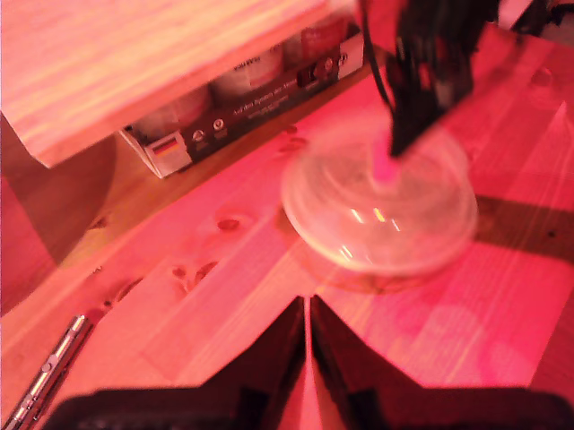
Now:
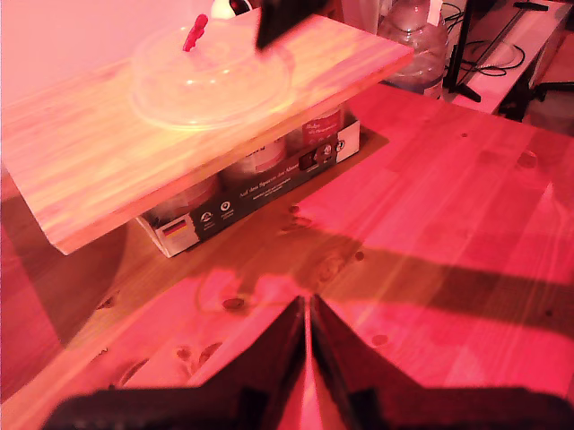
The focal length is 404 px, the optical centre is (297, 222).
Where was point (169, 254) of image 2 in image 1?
[160, 175]
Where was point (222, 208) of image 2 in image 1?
[215, 126]
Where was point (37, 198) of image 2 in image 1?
[14, 107]
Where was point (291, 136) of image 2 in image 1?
[288, 47]
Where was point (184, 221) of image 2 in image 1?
[174, 139]
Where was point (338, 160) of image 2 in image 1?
[340, 77]
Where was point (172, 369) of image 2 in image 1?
[168, 287]
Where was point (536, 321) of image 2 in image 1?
[537, 243]
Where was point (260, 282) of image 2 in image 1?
[256, 205]
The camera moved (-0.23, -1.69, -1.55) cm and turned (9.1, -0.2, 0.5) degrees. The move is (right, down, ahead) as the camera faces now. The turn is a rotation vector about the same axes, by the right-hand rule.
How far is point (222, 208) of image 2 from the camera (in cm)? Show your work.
Match in image 1: (215, 126)
Lens distortion: small
Corrected for the turn = (215, 126) rotated by (-9.1, 0.2, -0.5) degrees = (218, 193)
Disparity in y = 193 - 208 = -15 px
Pixels from centre = 193 - 222 = -29 px
Depth = (focal length · move down - pixels from centre · move ahead) / disparity = (404 · (-1.69) - (-29) · (-1.55)) / (-15) = (-682.76 - 44.95) / (-15) = -727.71 / (-15) = 48.5 cm
